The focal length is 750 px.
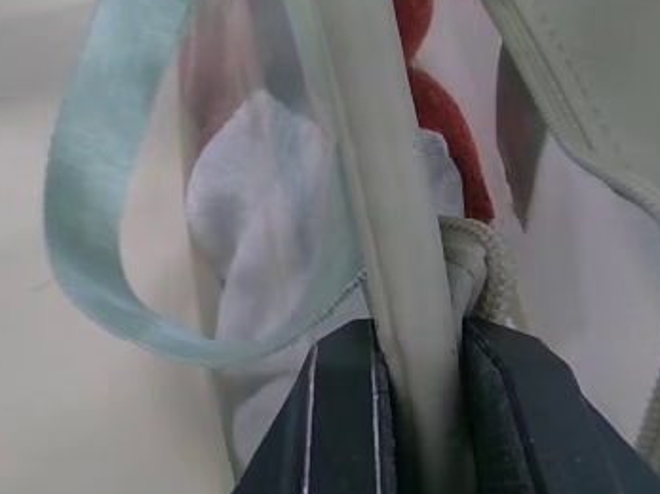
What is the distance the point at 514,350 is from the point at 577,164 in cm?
4.4

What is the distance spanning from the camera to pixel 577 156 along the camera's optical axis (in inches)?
4.39

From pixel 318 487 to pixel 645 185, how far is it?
67mm

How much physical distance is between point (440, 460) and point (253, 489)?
0.076ft

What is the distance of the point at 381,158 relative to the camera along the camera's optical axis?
8.4 centimetres

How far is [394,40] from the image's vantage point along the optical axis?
89 millimetres

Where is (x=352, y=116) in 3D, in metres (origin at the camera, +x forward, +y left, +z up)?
(0.086, -0.003, 0.014)

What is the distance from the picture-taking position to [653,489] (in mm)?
61

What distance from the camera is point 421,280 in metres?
0.081

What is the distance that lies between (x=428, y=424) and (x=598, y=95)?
0.068 metres

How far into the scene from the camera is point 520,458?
2.53 inches

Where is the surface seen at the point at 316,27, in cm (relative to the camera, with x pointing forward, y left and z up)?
(8.8, 0.1, 2.5)

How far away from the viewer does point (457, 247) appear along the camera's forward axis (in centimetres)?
9.1

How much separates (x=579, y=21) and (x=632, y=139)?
2.4cm

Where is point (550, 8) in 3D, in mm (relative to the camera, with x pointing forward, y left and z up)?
(128, -37, 40)

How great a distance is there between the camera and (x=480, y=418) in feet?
0.246

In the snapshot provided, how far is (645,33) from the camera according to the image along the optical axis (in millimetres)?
126
